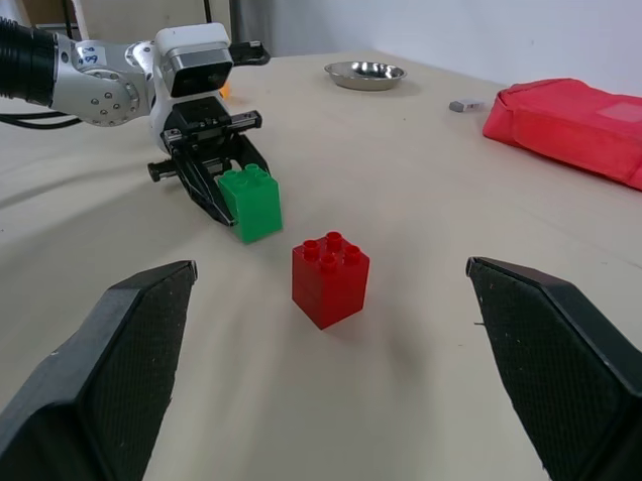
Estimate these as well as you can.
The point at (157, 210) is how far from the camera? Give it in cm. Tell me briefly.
The distance between the lens and the point at (157, 210) is 32 centimeters.
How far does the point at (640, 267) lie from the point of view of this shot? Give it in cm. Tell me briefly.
From the viewpoint of this photo, the point at (640, 267) is 28 centimeters away.
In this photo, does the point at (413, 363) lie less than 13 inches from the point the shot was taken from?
yes
